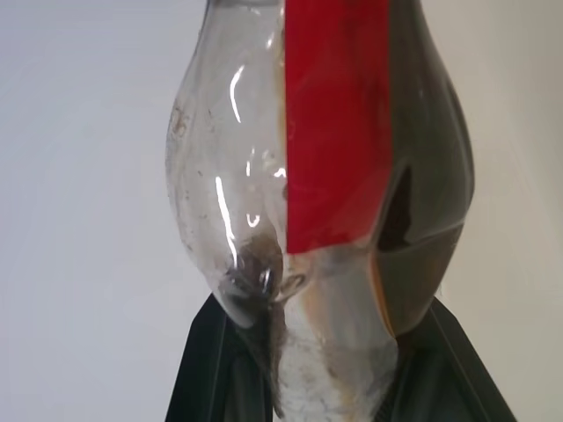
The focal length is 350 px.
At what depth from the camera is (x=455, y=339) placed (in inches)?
2.66

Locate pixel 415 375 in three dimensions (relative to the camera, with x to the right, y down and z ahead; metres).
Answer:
(0.027, 0.032, 0.068)

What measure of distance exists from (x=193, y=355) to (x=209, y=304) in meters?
0.012

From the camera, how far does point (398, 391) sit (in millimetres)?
66

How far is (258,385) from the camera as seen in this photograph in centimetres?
6.4

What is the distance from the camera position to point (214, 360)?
0.061 m

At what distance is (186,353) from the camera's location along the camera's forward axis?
0.061 m

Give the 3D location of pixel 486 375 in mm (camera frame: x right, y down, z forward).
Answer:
(38, 30, 63)

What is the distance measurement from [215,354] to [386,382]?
0.105 ft

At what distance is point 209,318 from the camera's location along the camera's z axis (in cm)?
6.8

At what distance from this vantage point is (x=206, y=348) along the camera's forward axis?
2.47 inches

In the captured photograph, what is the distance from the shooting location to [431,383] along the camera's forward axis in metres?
0.067

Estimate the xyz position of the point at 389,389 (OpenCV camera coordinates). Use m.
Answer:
(0.020, 0.033, 0.065)

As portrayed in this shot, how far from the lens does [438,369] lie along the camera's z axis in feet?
0.219
